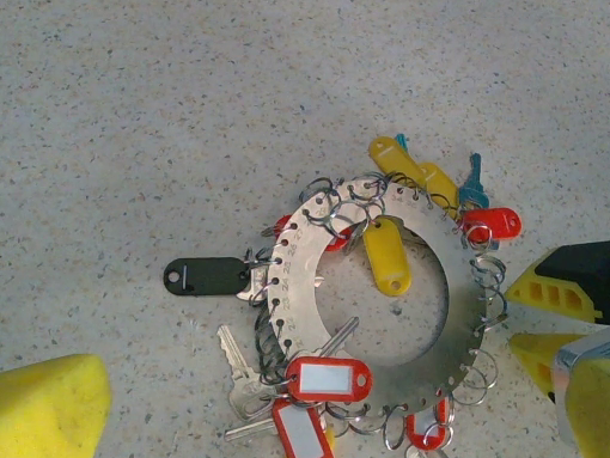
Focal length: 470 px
d(the pale speckled table at (127,67), the black plastic tag at (205,276)): 160mm
the pale speckled table at (127,67) z distance from camera: 321mm
measured depth of the black plastic tag at (205,276): 273mm
